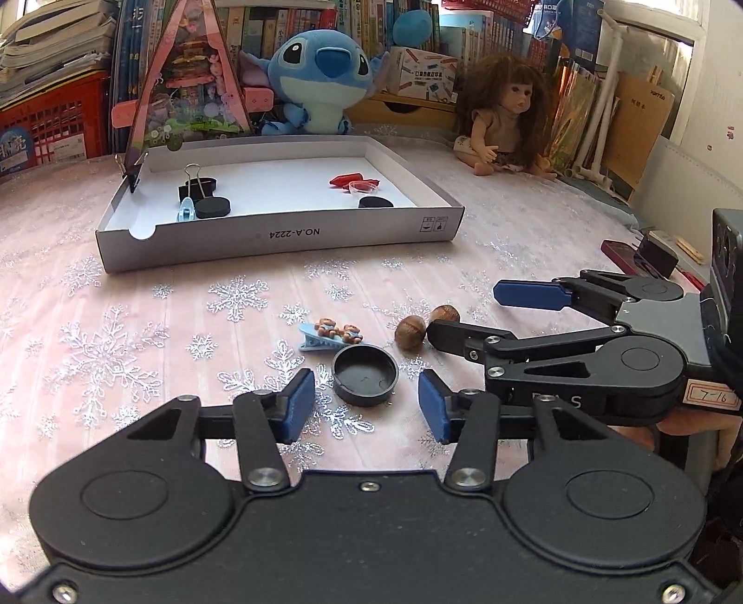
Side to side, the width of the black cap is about thirty-three millimetres.
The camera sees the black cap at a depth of one hundred seventy-six millimetres.
